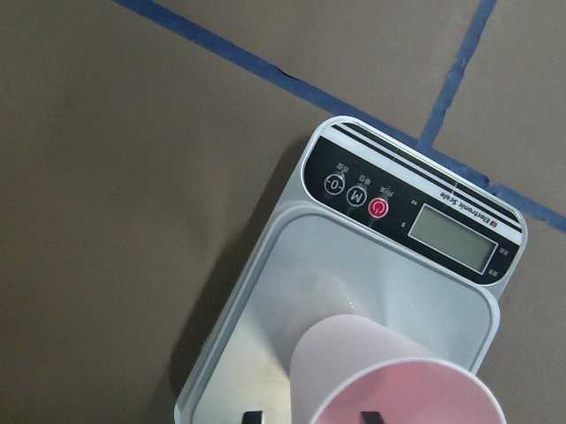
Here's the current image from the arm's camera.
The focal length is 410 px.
3D distance between the surface at x=65, y=162 and the surface at x=285, y=222:
0.130 meters
distance camera to the surface at x=232, y=241:
0.247 meters
depth at the surface at x=342, y=200:
0.233 meters
the surface at x=419, y=83 camera range:
0.253 meters
range to the surface at x=65, y=162:
0.233 meters
the surface at x=44, y=303 distance from lens:
0.236 meters
the surface at x=285, y=222 distance from lens:
0.217 meters
